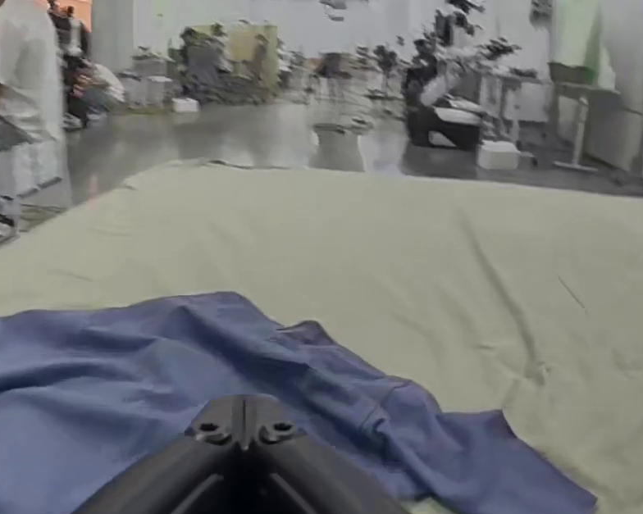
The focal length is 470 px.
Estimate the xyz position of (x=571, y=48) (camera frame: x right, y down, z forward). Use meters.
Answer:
(2.452, -1.862, 3.776)

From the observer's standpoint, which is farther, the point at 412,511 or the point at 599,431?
the point at 599,431

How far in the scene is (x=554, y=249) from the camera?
781 mm

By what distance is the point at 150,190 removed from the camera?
0.984 meters

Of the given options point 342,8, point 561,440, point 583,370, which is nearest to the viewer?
point 561,440

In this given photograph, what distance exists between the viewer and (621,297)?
610 mm

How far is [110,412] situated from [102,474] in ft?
0.166

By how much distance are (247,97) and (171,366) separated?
7.069 meters

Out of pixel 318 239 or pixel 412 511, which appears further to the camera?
pixel 318 239

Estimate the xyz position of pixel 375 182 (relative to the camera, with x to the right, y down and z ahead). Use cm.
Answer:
(13.4, -18.1, 113.6)

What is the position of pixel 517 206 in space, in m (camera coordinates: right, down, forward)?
(0.452, -0.105, 1.014)

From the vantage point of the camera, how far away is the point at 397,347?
1.609ft

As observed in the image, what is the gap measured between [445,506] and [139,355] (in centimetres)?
28.8

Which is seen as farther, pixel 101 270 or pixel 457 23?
pixel 457 23

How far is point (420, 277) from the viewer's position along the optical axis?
25.83 inches

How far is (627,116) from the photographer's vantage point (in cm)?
343.3

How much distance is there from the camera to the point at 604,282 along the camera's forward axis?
0.659m

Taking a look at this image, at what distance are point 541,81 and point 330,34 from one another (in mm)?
4706

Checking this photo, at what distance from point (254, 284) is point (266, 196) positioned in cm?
41.2

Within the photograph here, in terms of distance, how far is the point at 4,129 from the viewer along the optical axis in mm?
1473

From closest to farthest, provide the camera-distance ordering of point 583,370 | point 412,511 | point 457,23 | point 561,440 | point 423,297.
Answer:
point 412,511 < point 561,440 < point 583,370 < point 423,297 < point 457,23

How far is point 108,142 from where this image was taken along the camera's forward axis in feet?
12.938

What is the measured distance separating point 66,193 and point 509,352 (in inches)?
102.87
